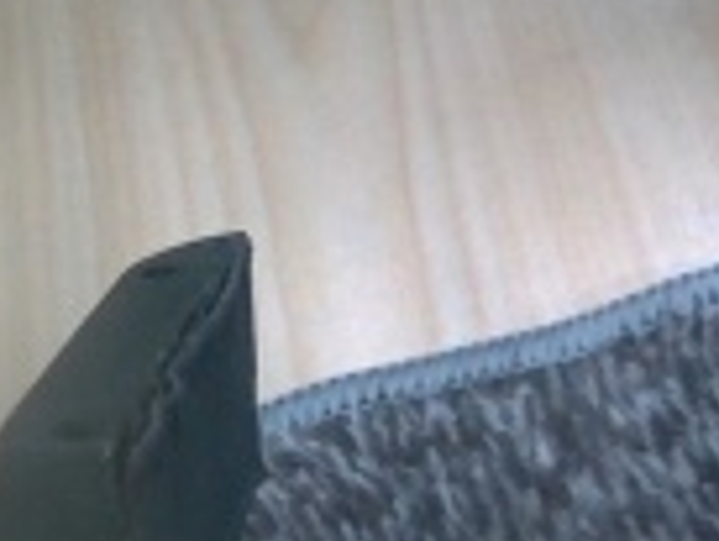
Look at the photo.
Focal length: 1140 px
Q: Looking at this photo, what's the depth of the surface at (2, 212) in cm?
A: Seen from the camera, the surface at (2, 212) lies at a depth of 15.8 centimetres.
Q: Estimate the camera's range to the surface at (511, 401). Answer in cm.
A: In this image, the depth of the surface at (511, 401) is roughly 13.4 centimetres.
Q: Which one is farther, camera-wise: the surface at (569, 97) or the surface at (585, 422)?
A: Between the surface at (585, 422) and the surface at (569, 97), the one that lies farther from the camera is the surface at (569, 97).
